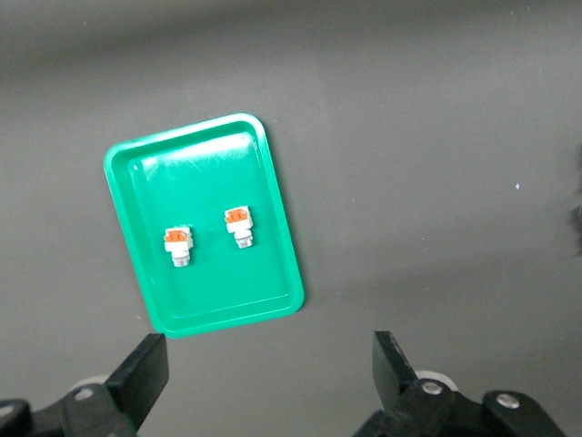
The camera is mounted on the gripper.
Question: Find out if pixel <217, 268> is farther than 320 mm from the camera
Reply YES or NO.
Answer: YES

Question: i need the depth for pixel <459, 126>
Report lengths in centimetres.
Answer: 54.9 cm

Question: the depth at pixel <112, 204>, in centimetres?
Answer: 59.3 cm

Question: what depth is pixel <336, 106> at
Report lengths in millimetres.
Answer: 552 mm

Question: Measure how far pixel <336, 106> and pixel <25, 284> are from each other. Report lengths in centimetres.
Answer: 62.2 cm

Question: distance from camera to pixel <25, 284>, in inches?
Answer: 24.5 in

